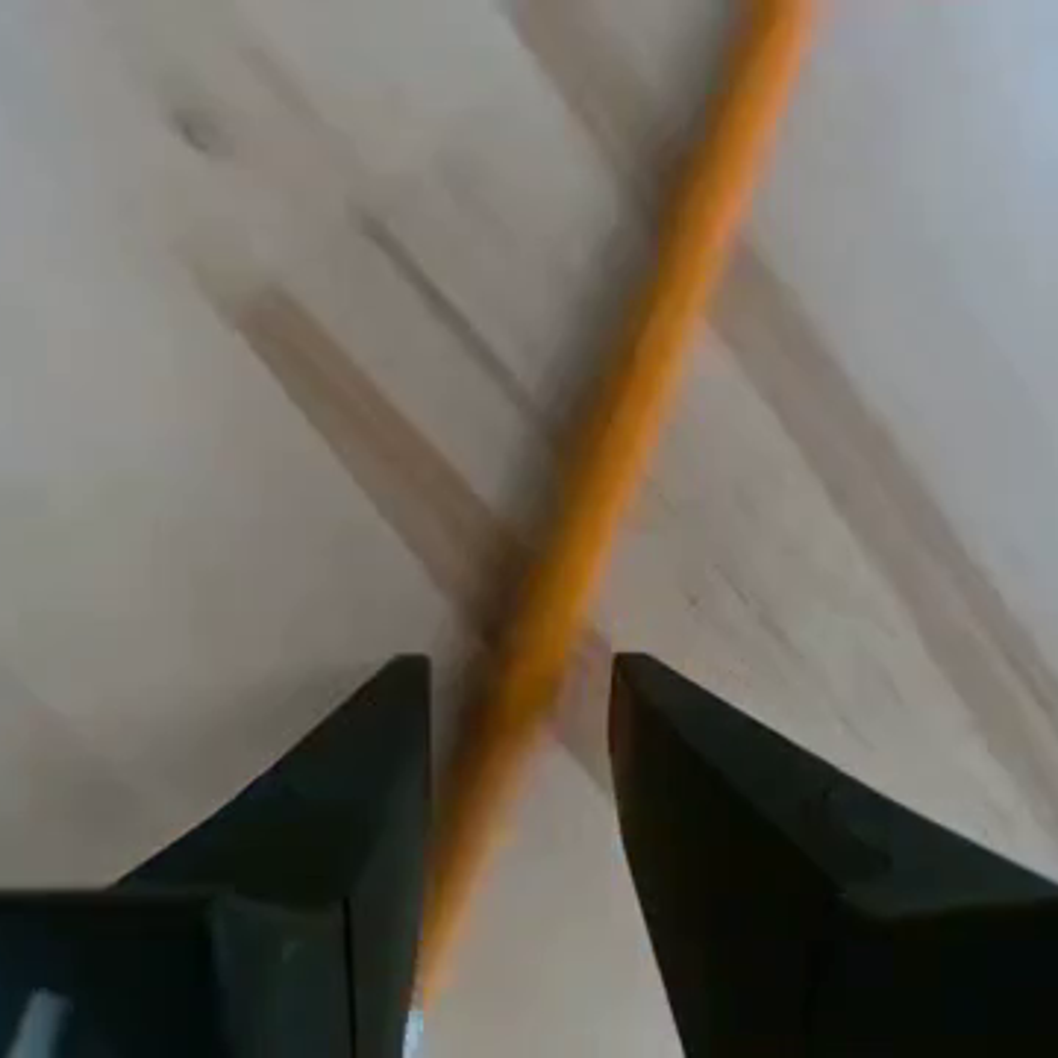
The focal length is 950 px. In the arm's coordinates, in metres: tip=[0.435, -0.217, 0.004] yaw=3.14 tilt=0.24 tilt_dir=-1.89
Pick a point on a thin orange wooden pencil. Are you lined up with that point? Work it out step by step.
Thin orange wooden pencil: pixel (615, 486)
Where the gripper would land: (521, 677)
Offset right in the picture ~ 0.011 m
Offset up in the picture ~ 0.023 m
Picture right, in the arm's axes = (cos(yaw), sin(yaw)) = (cos(3.14), sin(3.14)) = (-1.000, 0.002)
Picture up, in the arm's axes = (-sin(yaw), cos(yaw)) = (-0.002, -1.000)
Move = offset right * picture right + offset up * picture up = 0.011 * (-1.000, 0.002) + 0.023 * (-0.002, -1.000) = (-0.011, -0.023) m
Goal = tip + move = (0.435, -0.217) + (-0.011, -0.023) = (0.424, -0.240) m
Distance to move = sqrt((-0.011)**2 + (-0.023)**2) = 0.025 m
Lined up (within 0.02 m)? 0.025 >= 0.02, so no
